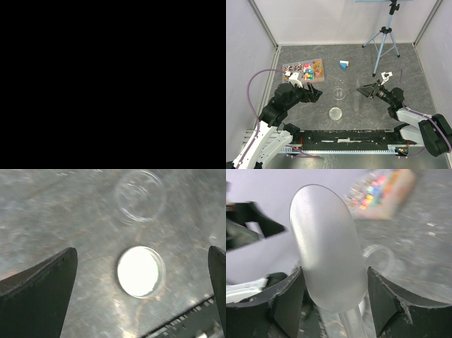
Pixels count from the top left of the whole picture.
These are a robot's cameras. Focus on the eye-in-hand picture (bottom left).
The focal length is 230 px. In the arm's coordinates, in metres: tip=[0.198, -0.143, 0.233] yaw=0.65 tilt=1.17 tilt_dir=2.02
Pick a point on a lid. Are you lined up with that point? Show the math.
Lid: at (141, 271)
Spot straight below the gripper: (79, 267)
Error right in the image: about 0.104 m
Error up in the image: about -0.004 m
Image right, in the arm's axes = (cos(yaw), sin(yaw)) = (cos(0.65), sin(0.65)) = (0.796, 0.605)
Image up, in the arm's axes = (-sin(yaw), cos(yaw)) = (-0.605, 0.796)
Move = error right * image right + error up * image up = 0.104 * (0.796, 0.605) + (-0.004) * (-0.605, 0.796) = (0.085, 0.060) m
Goal = tip + move = (0.198, -0.143) + (0.085, 0.060) = (0.283, -0.083) m
Length of the move = sqrt(0.085^2 + 0.060^2) = 0.104 m
Lined up (within 0.02 m)? 0.104 >= 0.02, so no
